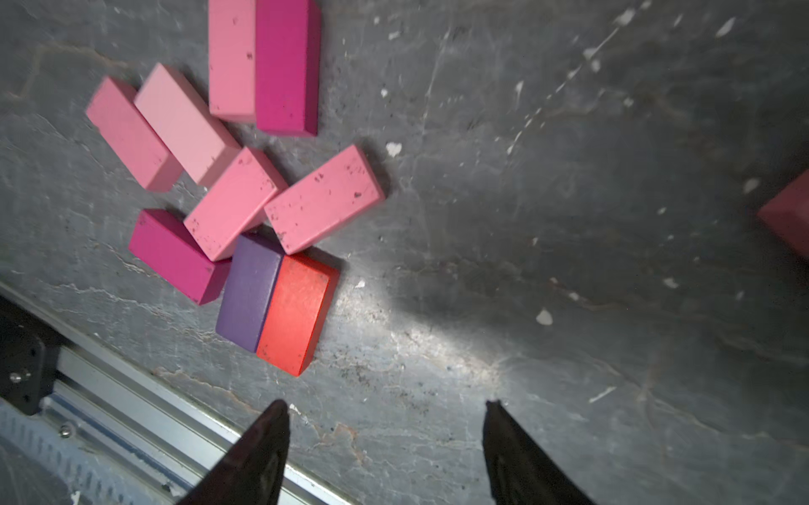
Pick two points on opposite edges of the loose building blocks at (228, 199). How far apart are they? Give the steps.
Actual span ≈ 3.2 cm
Edge pixels: (212, 186), (258, 224)
Span in the image = √((258 − 212)² + (224 − 186)²) = 60 px
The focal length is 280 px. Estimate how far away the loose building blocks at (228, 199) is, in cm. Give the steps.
Depth = focal length × actual span ÷ span in the image = 280 × 3.2 ÷ 60 = 14.9 cm
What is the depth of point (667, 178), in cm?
12.7
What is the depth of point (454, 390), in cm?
15.9
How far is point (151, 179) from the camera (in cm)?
16.7
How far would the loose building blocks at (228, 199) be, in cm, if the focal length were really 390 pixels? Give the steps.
Depth = focal length × actual span ÷ span in the image = 390 × 3.2 ÷ 60 = 20.8 cm
